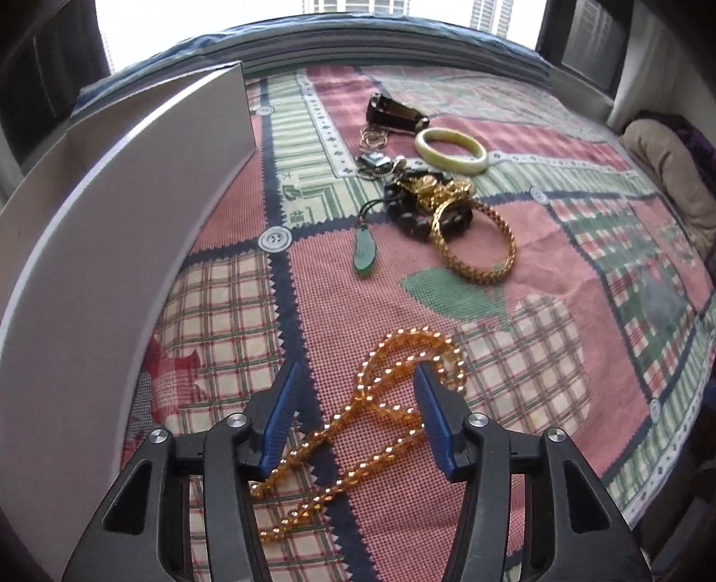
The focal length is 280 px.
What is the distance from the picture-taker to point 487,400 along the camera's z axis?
0.407 feet

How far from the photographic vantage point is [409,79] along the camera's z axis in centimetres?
35.4

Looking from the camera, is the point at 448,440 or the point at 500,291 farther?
the point at 500,291

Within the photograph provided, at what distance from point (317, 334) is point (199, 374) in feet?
0.224

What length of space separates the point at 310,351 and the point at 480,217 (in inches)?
6.17

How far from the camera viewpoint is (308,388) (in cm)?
12.7

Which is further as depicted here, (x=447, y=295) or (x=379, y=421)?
(x=447, y=295)

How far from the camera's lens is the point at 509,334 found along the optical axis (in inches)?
5.65

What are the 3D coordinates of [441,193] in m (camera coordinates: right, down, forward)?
(0.062, -0.074, 0.184)

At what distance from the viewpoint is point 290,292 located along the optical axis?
6.09 inches

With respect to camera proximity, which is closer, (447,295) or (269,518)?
(269,518)

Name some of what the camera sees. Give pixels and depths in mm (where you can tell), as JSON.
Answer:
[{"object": "white box", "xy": [112, 224]}, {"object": "green pendant", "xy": [365, 251], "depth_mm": 166}, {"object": "dark watch", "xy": [394, 117], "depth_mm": 244}, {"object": "pale jade bangle", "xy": [450, 150]}, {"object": "amber bead necklace", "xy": [381, 403]}, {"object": "dark bead bracelet", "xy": [412, 215]}]

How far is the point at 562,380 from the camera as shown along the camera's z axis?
12.7 centimetres

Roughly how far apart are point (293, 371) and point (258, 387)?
0.113 ft

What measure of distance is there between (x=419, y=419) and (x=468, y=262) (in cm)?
10.6

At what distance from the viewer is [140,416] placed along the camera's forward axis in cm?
11.0

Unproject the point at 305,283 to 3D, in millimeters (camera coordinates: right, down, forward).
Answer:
(-28, -8, 157)

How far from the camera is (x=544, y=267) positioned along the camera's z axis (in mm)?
168
